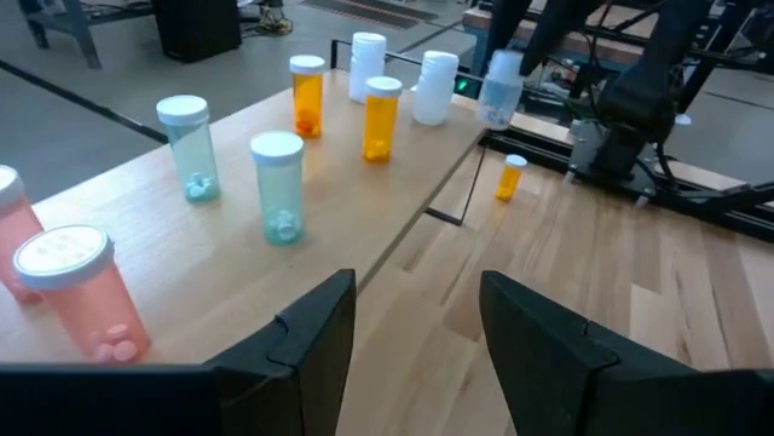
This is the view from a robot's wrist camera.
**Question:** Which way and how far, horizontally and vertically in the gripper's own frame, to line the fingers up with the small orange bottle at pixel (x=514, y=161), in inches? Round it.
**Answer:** right by 6 inches, then down by 2 inches

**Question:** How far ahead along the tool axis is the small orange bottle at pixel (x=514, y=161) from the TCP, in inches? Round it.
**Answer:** 16 inches

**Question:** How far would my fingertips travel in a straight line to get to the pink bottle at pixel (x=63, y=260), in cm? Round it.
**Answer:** 12 centimetres

